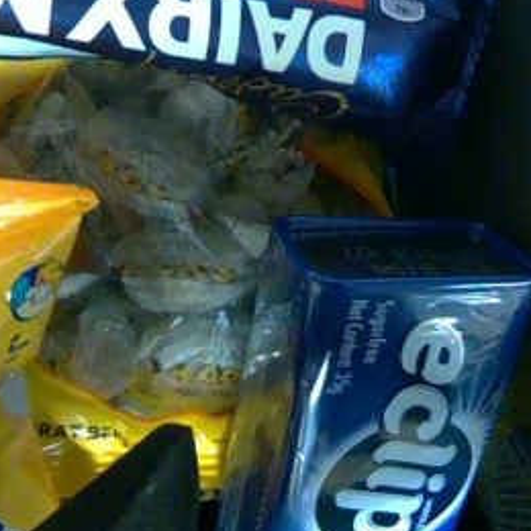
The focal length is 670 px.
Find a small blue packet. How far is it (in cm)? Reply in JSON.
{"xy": [399, 297], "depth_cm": 9.0}
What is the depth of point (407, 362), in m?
0.094
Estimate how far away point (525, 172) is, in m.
0.107
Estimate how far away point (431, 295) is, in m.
0.091
